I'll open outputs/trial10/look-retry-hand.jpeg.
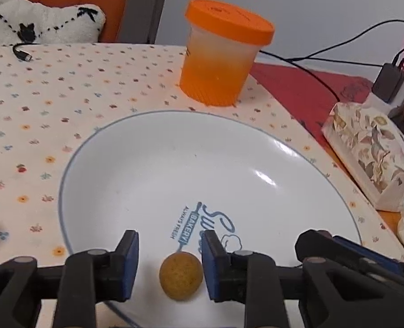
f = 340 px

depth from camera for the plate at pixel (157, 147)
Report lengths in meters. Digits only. 0.256
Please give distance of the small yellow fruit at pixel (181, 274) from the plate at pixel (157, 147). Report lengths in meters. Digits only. 0.114
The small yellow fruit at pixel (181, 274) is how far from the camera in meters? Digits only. 0.172
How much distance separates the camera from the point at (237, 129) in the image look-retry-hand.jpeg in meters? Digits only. 0.282
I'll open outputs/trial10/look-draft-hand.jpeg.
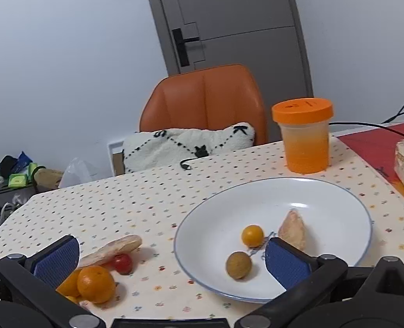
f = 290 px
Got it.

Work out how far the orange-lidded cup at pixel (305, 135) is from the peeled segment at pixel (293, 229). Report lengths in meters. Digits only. 0.198
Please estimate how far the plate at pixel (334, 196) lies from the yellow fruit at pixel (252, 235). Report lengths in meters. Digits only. 0.109
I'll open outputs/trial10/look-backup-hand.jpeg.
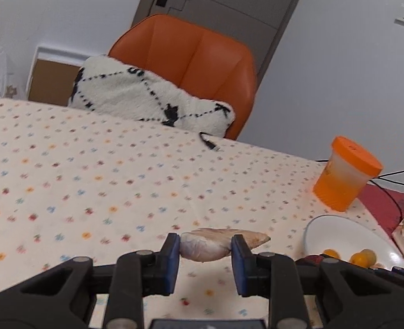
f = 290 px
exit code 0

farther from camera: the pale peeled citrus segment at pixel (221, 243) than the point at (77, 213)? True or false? False.
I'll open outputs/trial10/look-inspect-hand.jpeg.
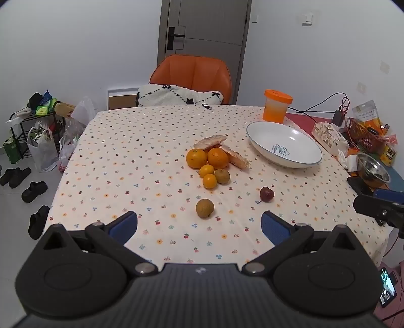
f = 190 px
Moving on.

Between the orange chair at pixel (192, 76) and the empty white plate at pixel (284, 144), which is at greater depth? orange chair
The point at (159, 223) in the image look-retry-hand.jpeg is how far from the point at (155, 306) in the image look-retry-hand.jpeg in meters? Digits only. 0.064
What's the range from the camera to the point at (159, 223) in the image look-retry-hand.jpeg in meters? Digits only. 0.221
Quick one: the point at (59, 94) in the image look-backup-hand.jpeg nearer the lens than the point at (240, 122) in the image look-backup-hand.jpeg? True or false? False.
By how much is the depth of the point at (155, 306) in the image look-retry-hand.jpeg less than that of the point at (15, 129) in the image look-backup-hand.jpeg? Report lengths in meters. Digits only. 0.144
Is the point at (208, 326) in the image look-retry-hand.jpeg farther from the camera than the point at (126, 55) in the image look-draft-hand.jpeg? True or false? False.
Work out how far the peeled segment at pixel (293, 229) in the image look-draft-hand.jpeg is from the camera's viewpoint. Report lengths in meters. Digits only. 0.272
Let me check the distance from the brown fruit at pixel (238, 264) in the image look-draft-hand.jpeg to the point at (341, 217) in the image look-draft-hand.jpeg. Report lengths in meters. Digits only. 0.127
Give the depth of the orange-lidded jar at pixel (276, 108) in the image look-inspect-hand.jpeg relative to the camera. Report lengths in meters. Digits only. 0.565
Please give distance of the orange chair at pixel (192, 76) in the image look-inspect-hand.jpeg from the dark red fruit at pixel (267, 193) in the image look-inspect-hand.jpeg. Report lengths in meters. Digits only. 0.939
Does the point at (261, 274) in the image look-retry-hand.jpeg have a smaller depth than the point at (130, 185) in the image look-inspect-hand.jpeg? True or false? True.
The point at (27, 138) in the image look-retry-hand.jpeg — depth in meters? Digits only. 0.250
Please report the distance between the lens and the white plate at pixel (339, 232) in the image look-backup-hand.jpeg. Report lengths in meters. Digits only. 0.343
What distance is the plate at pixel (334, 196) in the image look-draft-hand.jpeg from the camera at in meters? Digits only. 0.313
